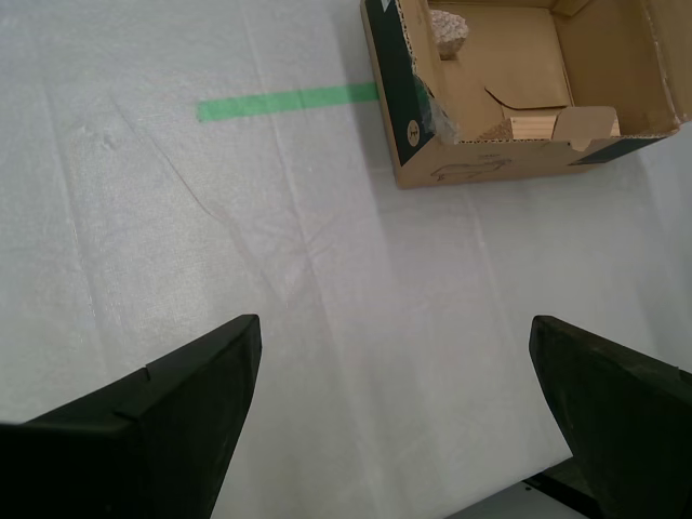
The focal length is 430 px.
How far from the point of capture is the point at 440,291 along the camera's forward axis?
0.36 meters

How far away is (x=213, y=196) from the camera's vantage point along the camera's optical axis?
1.043 feet

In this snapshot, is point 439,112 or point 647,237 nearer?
point 439,112

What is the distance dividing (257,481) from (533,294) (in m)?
0.28

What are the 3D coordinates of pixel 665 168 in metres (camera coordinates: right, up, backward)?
(0.340, 0.104, -0.460)

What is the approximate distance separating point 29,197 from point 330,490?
0.957 ft

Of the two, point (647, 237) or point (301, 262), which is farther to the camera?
point (647, 237)

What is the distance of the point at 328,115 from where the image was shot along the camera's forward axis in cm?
35.7

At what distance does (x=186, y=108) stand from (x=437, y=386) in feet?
0.96

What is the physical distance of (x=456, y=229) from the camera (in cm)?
37.4

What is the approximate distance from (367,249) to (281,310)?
0.09 metres

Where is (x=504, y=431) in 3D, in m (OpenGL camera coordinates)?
(0.126, -0.142, -0.354)

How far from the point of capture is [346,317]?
33.2cm

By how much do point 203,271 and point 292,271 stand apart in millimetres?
65

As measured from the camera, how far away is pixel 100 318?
285 millimetres

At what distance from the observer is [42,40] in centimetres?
30.1

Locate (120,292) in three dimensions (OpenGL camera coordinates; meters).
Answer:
(-0.162, -0.020, -0.291)

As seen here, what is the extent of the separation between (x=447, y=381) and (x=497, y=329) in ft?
0.22

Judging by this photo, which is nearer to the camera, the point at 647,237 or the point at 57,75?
the point at 57,75

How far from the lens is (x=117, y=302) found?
0.950ft

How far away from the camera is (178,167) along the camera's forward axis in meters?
0.31
